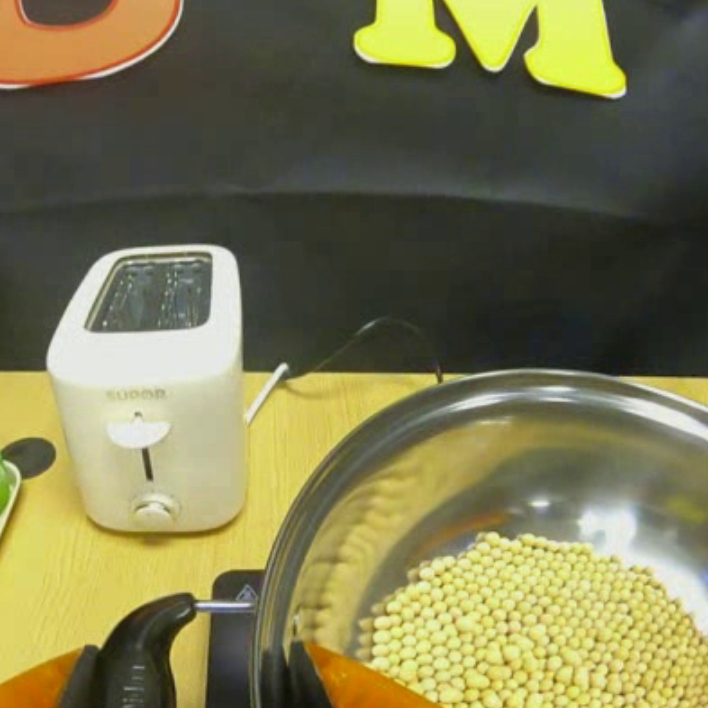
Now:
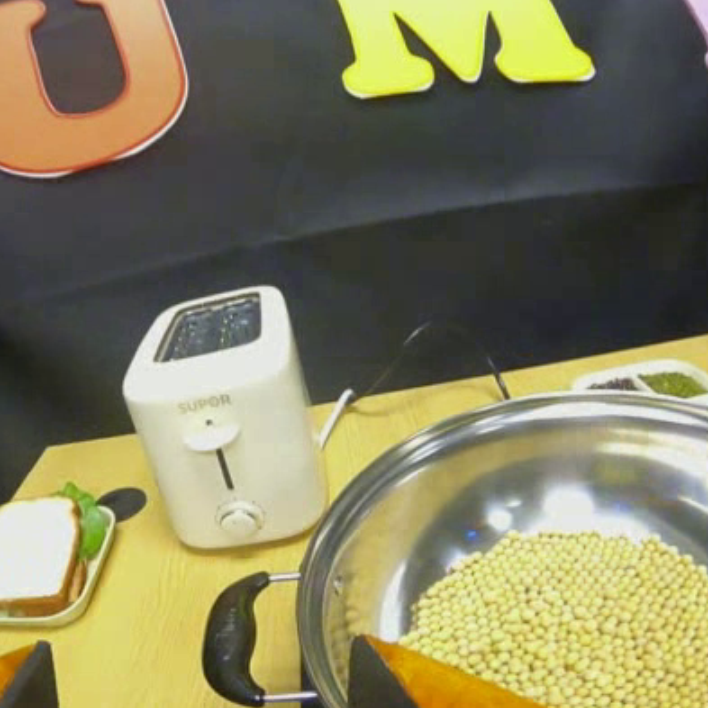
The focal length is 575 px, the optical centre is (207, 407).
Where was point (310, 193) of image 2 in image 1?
[288, 149]
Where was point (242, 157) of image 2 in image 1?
[222, 97]
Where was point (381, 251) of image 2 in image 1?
[350, 225]
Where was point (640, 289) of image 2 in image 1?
[611, 314]
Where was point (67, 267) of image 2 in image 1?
out of view
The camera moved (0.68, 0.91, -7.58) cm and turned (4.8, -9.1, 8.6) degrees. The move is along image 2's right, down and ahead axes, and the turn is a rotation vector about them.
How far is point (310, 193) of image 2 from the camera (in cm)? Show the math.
In image 1: (288, 149)
Lens distortion: too large to triangulate
Depth by eye ≈ 61.9 cm
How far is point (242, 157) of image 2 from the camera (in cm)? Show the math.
In image 1: (222, 97)
Lens distortion: too large to triangulate
Depth by eye ≈ 60.3 cm
